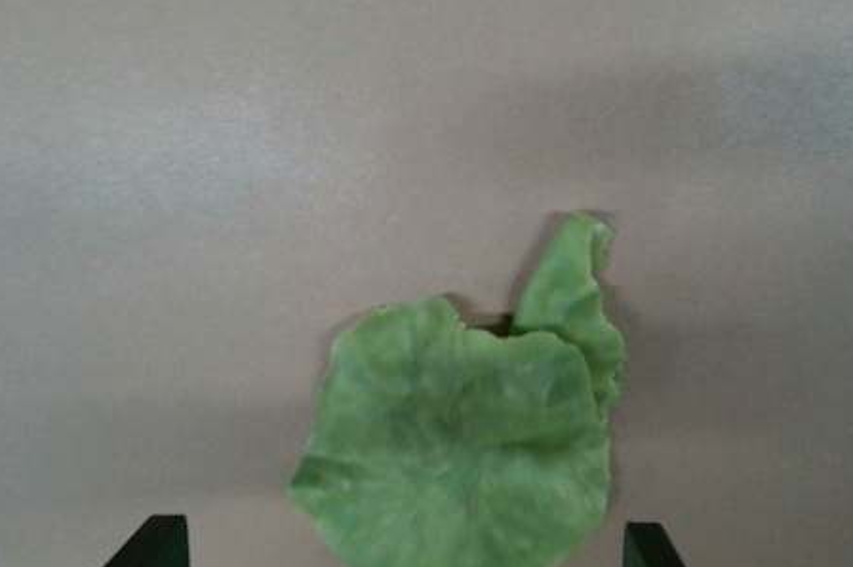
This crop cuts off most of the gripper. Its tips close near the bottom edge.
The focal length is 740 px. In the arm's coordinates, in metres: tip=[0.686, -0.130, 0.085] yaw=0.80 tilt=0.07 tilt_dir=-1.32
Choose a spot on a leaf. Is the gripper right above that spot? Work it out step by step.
Leaf: at (454, 470)
Going straight down, the gripper lands at: (432, 428)
Offset right in the image ≈ 0.008 m
Offset up in the image ≈ -0.016 m
Image right, in the arm's axes = (cos(yaw), sin(yaw)) = (cos(0.80), sin(0.80)) = (0.697, 0.717)
Image up, in the arm's axes = (-sin(yaw), cos(yaw)) = (-0.717, 0.697)
Move = offset right * image right + offset up * image up = 0.008 * (0.697, 0.717) + (-0.016) * (-0.717, 0.697) = (0.017, -0.005) m
Target = tip + move = (0.686, -0.130) + (0.017, -0.005) = (0.703, -0.135) m
Distance to move = sqrt(0.017^2 + (-0.005)^2) = 0.018 m
Lined up (within 0.02 m)? 0.018 < 0.02, so yes
